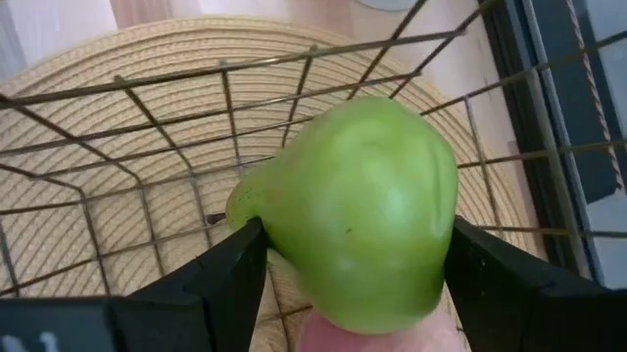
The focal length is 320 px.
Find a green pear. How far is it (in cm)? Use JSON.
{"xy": [358, 204], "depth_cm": 7.9}
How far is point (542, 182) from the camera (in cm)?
21.3
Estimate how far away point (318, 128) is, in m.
0.090
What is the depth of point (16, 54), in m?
0.153
